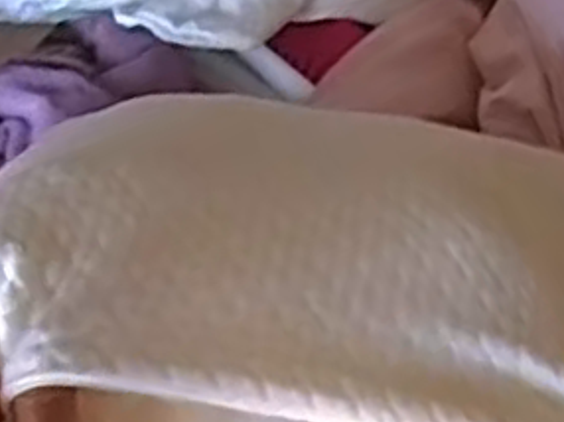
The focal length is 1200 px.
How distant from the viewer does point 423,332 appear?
468 mm

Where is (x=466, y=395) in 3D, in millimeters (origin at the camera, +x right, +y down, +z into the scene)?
(71, 71, 467)

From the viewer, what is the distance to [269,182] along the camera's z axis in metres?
0.514

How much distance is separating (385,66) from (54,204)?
39.5 centimetres

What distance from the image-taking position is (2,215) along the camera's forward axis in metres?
0.473

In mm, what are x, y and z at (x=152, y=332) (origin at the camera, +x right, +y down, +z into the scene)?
(-46, 43, 439)

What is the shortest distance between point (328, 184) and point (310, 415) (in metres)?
0.116

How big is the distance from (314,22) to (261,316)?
0.464m

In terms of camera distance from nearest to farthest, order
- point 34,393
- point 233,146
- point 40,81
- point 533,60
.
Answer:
1. point 34,393
2. point 233,146
3. point 533,60
4. point 40,81

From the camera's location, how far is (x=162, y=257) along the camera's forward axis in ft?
1.533

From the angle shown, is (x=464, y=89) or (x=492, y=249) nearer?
(x=492, y=249)

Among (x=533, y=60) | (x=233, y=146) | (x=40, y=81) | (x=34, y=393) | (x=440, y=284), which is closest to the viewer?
(x=34, y=393)

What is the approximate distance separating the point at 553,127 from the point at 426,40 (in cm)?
15.6

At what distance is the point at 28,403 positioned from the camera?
41.0 cm

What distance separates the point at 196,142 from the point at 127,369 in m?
0.137

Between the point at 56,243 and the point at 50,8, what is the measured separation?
0.455 metres

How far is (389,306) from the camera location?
473mm

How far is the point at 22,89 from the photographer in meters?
0.800

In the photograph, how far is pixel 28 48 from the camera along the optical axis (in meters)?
0.899

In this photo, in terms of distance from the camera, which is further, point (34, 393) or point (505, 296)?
point (505, 296)

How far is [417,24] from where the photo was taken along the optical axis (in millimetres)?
847

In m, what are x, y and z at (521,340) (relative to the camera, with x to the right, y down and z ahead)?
(0.096, 0.051, 0.479)

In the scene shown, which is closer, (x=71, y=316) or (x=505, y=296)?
(x=71, y=316)
